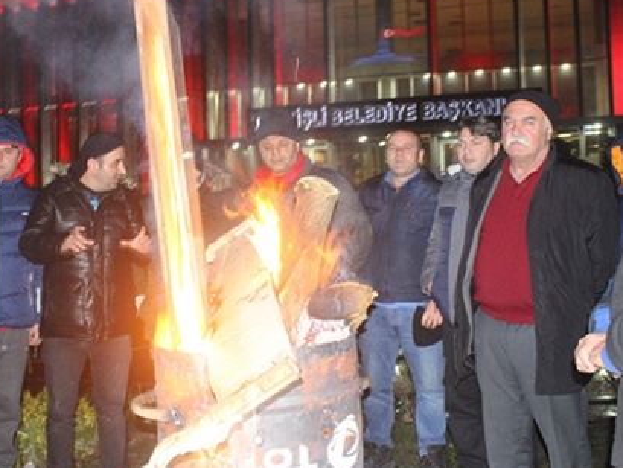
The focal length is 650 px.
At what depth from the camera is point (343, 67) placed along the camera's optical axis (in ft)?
38.0

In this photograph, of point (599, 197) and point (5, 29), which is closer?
point (599, 197)

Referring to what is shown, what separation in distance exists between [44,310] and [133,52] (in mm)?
6551

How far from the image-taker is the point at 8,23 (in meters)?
13.8

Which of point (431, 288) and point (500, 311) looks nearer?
point (500, 311)

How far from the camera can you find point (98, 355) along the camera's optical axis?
14.0ft

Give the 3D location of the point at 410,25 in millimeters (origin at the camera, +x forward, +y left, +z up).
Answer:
(11469, -1738, 3667)

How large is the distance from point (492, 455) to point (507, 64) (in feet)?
29.0

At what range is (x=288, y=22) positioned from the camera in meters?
12.0

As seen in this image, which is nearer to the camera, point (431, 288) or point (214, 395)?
point (214, 395)

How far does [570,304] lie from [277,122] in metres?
2.46

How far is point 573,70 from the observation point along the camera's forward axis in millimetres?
10679

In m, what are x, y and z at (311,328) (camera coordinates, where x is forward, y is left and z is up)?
(2.83, 0.00, -0.41)

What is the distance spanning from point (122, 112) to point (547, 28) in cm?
790

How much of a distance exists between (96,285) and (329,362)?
2.30m

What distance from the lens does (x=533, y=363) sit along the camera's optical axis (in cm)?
330

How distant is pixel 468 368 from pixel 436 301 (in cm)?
73

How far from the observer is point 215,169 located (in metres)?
5.24

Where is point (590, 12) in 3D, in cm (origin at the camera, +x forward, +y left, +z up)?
(1076, -457, 362)

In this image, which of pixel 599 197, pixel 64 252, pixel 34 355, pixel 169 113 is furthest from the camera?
pixel 34 355

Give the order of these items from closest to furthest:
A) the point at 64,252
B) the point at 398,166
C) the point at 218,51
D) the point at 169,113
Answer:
the point at 169,113, the point at 64,252, the point at 398,166, the point at 218,51

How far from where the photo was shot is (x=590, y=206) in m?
3.35

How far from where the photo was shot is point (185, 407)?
241cm
